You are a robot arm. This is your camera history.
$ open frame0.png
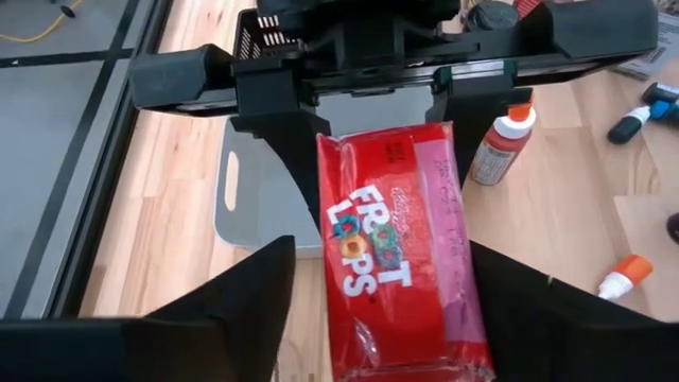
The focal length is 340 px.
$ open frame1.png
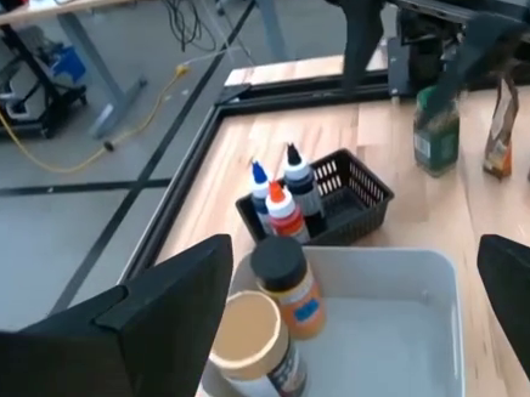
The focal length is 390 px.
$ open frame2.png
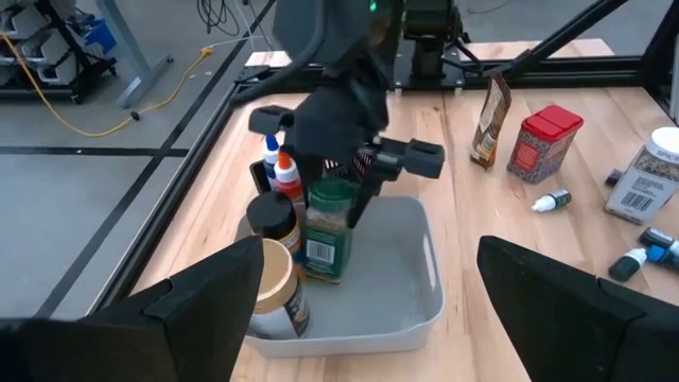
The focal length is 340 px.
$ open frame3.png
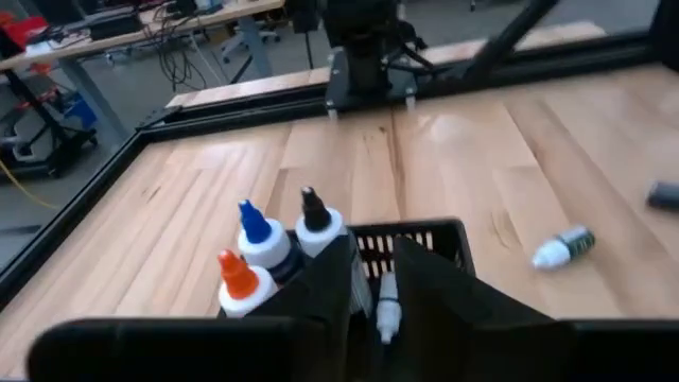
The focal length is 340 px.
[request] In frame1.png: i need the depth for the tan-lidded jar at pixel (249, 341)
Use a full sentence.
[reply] By my estimate, the tan-lidded jar at pixel (249, 341) is 27.7 cm from the camera.
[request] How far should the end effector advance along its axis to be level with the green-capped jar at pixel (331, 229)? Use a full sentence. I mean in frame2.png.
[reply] The fingertips would come level with the green-capped jar at pixel (331, 229) after a forward move of 20.6 cm.
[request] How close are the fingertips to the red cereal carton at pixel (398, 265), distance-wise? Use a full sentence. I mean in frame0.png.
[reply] The separation between the fingertips and the red cereal carton at pixel (398, 265) measures 2.3 cm.
